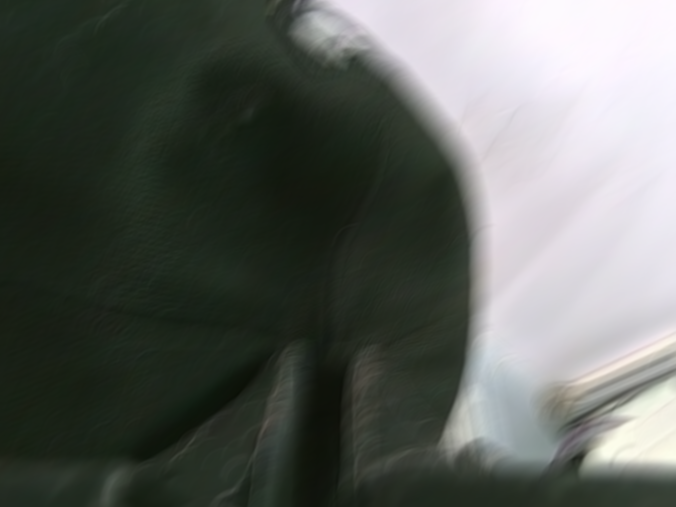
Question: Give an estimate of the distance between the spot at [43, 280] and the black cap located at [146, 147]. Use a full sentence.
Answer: The actual distance between the spot at [43, 280] and the black cap located at [146, 147] is close to 3.2 centimetres.

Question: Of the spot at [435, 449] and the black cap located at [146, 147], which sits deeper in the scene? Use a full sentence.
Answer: Seen from the camera, of the spot at [435, 449] and the black cap located at [146, 147] the further one is the black cap located at [146, 147].

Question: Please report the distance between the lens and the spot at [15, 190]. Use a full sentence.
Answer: The spot at [15, 190] has a depth from the camera of 11.7 centimetres.

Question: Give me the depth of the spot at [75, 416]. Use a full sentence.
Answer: The camera is separated from the spot at [75, 416] by 11.5 centimetres.

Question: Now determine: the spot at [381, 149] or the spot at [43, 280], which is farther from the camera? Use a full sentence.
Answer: Checking the spot at [381, 149] against the spot at [43, 280], the farther from the camera turns out to be the spot at [381, 149].

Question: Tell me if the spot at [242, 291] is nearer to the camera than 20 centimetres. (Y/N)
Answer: Y.

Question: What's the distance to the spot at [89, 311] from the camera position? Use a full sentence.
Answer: The spot at [89, 311] lies at roughly 11.7 centimetres from the camera.

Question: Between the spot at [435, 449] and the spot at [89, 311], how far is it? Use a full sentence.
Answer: Taking depth into account, the spot at [89, 311] and the spot at [435, 449] are 7.0 centimetres apart.

